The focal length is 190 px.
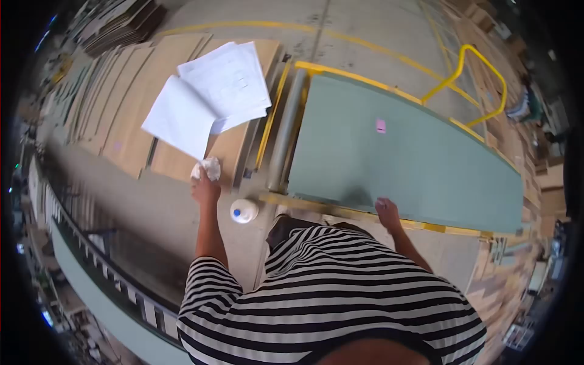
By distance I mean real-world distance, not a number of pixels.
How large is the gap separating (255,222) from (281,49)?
1123 millimetres

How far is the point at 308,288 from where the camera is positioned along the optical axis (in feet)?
0.617

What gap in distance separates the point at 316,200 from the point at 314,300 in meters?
0.551

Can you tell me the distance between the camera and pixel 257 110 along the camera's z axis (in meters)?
0.693

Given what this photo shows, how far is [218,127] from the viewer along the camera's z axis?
66.9cm

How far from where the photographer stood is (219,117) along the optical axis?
26.39 inches

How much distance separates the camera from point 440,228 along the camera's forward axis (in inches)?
29.73

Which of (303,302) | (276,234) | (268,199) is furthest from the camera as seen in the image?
(268,199)

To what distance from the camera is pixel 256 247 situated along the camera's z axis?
133.1 cm

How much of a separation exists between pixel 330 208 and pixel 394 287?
21.81 inches

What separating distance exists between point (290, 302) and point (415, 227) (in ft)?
2.729

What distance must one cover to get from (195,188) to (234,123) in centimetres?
29.6

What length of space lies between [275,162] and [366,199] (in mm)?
392

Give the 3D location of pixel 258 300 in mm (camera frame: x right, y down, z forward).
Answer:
(-44, 153, 186)

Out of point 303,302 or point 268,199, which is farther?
point 268,199

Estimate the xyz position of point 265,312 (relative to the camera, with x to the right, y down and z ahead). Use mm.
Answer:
(-32, 153, 163)

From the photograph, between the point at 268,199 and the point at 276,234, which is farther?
the point at 268,199

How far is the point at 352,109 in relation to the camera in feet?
2.320

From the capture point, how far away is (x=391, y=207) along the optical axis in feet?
1.734

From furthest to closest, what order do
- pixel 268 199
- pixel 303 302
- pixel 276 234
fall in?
pixel 268 199 → pixel 276 234 → pixel 303 302

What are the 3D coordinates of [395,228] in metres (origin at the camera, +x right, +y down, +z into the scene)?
(0.294, 0.159, 0.473)

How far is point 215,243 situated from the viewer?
0.410 m
